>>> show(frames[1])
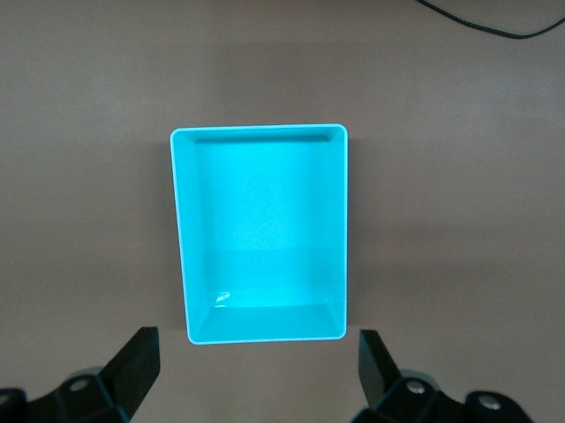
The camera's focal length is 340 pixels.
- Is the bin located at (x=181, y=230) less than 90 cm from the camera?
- yes
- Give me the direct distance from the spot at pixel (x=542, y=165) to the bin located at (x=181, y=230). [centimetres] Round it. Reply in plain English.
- About 61 cm.
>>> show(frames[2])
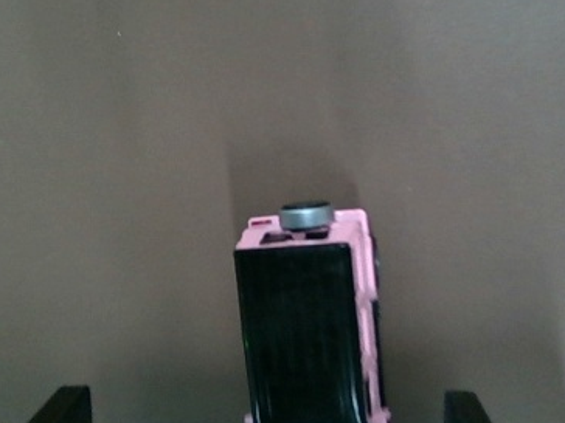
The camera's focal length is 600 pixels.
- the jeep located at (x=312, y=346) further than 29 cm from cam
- no
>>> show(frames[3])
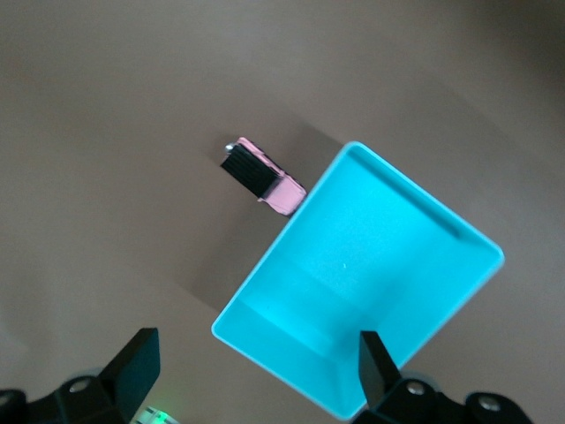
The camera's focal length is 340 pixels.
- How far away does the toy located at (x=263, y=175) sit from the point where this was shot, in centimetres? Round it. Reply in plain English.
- 46 cm, roughly.
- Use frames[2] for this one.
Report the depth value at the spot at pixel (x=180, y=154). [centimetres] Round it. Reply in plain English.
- Maybe 27 cm.
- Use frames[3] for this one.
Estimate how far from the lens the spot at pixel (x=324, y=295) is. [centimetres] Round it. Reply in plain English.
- The camera is 55 cm from the spot at pixel (x=324, y=295).
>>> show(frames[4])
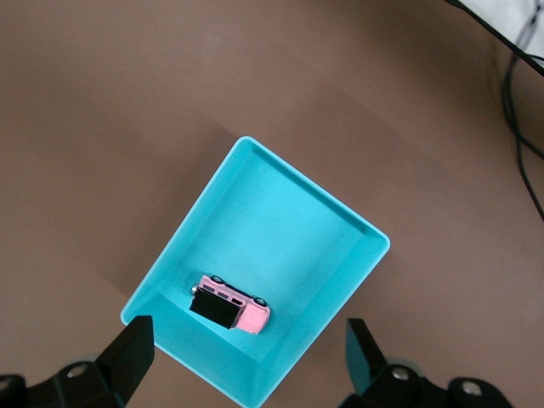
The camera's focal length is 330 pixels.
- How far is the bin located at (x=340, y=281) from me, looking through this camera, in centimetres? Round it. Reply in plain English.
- Roughly 49 cm from the viewpoint.
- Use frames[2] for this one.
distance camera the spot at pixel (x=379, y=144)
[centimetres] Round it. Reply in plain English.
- 26 cm from the camera.
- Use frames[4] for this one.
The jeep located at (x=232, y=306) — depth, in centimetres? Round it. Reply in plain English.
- Around 51 cm.
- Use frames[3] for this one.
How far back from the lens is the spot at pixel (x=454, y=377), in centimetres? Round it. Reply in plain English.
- The spot at pixel (x=454, y=377) sits about 57 cm away.
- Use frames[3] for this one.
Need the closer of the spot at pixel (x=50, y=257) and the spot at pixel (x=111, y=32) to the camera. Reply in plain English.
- The spot at pixel (x=111, y=32) is closer.
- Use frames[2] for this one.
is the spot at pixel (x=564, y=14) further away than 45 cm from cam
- no
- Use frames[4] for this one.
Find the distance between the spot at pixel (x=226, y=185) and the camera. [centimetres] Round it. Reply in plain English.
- About 52 cm from the camera.
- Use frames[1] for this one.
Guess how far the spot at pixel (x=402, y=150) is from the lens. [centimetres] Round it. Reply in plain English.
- The camera is 57 cm from the spot at pixel (x=402, y=150).
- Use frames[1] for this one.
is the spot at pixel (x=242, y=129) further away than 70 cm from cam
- no
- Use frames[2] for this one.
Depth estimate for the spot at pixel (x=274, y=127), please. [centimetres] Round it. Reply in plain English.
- Approximately 26 cm.
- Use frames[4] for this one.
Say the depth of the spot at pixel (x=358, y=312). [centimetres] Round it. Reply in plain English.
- It's roughly 54 cm from the lens.
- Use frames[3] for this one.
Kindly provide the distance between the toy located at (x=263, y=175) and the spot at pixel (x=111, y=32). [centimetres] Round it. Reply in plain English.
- I get 30 cm.
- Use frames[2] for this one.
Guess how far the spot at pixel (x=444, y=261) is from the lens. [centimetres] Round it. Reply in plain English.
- I'd estimate 26 cm.
